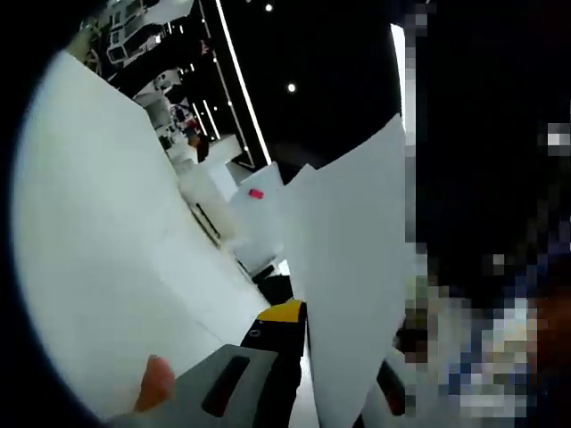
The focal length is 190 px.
[request] How far is point 144,264 to point 403,104? In meters, please. Tell me briefly.
[reply] I get 1.97 m.
[request] Depth to point 260,268, please. In meters, please. Tell me briefly.
[reply] It's roughly 1.71 m from the lens.
[request] By what amount is point 265,152 deeper than point 403,104? In meters, please. Tell me briefly.
[reply] The gap is 3.05 m.
[request] Point 160,211 is how far from point 151,128? In meters, please. Tell me briefly.
[reply] Somewhere around 0.61 m.
[request] Which object has the greater depth, point 144,264 or point 160,211? Tell me briefly.
[reply] Point 160,211 is the more distant one.
[request] Could you estimate how far point 151,128 is from the camera? In meters, please. Tell me briefly.
[reply] Roughly 0.55 m from the viewpoint.
[request] What depth would a depth sensor at the camera report for point 268,143? In meters, please. Tell me briefly.
[reply] Approximately 4.27 m.
[request] In the actual world, point 260,268 is how far from point 268,143? In meters, please. Tell me briefly.
[reply] They're about 3.44 m apart.
